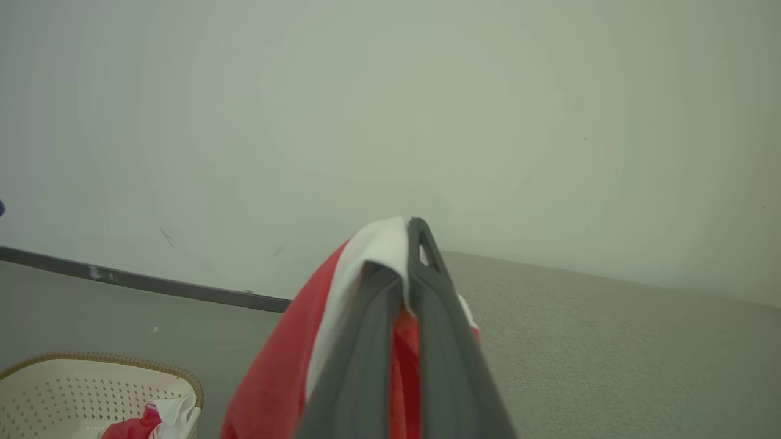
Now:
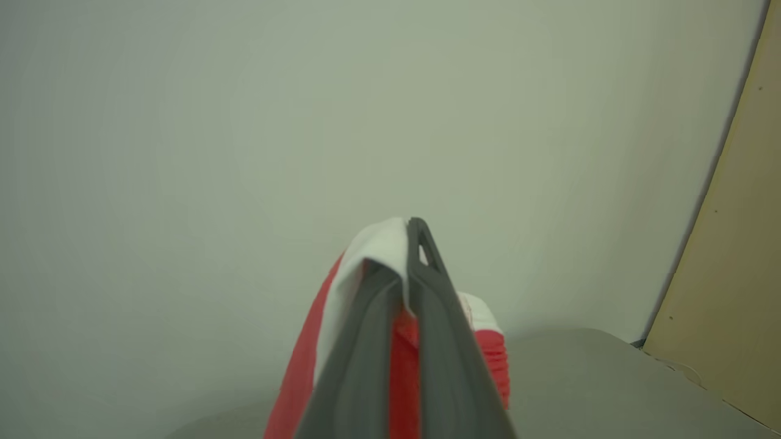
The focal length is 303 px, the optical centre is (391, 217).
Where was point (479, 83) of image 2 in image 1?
[709, 22]
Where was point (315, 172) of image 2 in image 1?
[534, 97]
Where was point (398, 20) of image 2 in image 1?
out of view
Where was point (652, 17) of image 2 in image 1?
out of view
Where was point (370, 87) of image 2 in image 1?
[602, 22]
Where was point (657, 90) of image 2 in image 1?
out of view
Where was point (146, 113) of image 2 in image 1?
[427, 38]
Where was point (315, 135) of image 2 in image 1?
[543, 63]
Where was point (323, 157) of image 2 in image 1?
[545, 83]
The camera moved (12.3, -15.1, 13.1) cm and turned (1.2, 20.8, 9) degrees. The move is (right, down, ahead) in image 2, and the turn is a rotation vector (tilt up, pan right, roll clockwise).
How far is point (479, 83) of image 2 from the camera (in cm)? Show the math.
In image 1: (709, 22)
Lens distortion: too large to triangulate
Estimated depth ≈ 45.3 cm
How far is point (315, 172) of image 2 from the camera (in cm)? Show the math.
In image 1: (534, 97)
Lens distortion: small
Without the rotation = (534, 97) rotated by (-1.2, -20.8, -9) degrees = (397, 103)
Shift in x = 397 − 315 = 82 px
Pixels from centre = 397 − 391 = 6 px
Depth = (focal length × move right − pixels from centre × move ahead) ÷ shift = (303 × 12.3 − 6 × 13.1) ÷ 82 = (3726.9 − 78.6) ÷ 82 = 3648.3 ÷ 82 = 44.5 cm
